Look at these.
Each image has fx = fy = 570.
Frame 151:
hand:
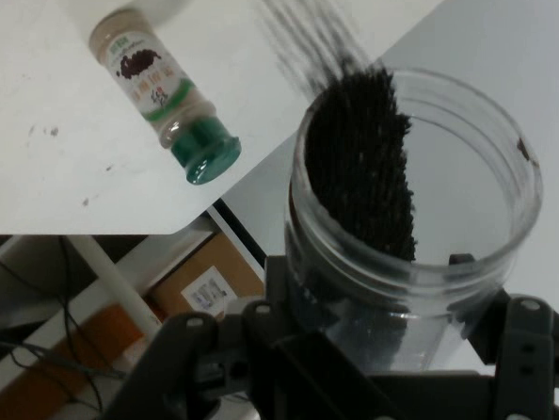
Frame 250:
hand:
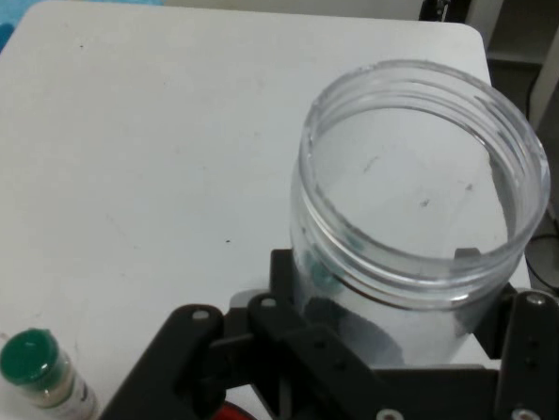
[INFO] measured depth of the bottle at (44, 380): 367 mm.
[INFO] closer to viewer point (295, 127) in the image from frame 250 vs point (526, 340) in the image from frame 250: Point (526, 340) in the image from frame 250.
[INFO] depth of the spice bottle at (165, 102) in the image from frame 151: 316 mm.
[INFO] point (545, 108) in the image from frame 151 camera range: 777 mm.
